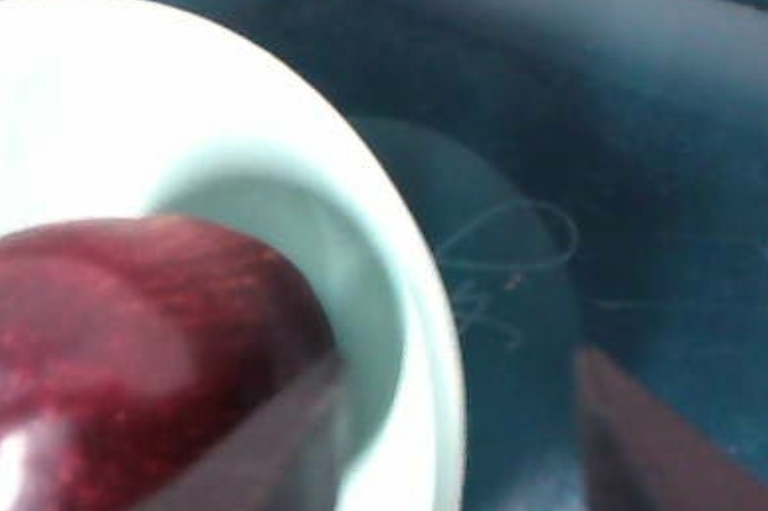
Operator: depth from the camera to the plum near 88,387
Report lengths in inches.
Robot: 4.5 inches
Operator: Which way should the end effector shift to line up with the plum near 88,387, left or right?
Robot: left
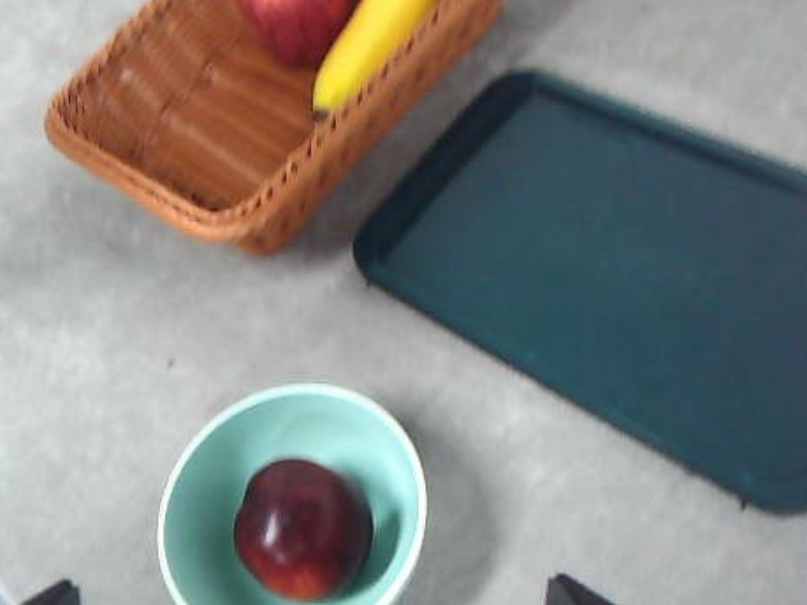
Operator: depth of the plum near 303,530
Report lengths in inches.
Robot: 13.2 inches
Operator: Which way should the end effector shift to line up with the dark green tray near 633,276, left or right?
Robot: right
